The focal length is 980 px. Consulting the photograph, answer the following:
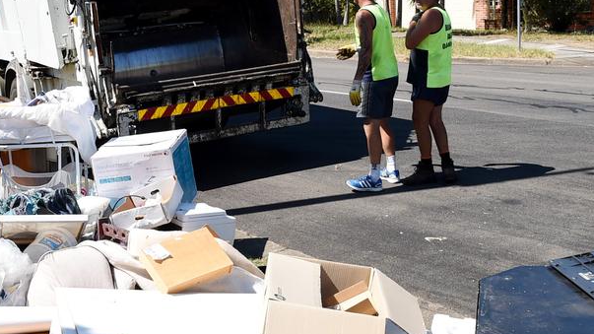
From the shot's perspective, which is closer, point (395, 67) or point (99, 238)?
point (99, 238)

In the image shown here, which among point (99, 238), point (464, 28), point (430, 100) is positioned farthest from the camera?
point (464, 28)

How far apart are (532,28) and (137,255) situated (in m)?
28.7

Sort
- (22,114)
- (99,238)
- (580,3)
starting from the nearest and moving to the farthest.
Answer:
(99,238), (22,114), (580,3)

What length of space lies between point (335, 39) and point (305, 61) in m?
21.0

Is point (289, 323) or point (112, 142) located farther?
point (112, 142)

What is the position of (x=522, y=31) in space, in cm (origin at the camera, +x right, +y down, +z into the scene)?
(708, -428, 3212)

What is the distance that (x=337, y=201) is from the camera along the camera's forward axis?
25.9 ft

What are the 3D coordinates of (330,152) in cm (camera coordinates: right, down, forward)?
(33, -15, 997)

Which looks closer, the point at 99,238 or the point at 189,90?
the point at 99,238

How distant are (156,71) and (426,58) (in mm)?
2979

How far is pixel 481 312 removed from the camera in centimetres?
305

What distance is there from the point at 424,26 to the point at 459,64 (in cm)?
1413

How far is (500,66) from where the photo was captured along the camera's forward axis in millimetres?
21090

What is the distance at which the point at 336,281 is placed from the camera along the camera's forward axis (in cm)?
477

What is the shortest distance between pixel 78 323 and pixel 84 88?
4062mm

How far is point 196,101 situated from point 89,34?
3.61 ft

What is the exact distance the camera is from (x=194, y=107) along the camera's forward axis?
861 cm

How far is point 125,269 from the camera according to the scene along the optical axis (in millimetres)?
4922

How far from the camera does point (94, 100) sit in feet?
27.7

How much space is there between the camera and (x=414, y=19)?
8.51 metres

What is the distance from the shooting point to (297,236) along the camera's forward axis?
6857mm

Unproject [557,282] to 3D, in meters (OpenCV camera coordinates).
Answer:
(0.82, 0.37, 3.21)
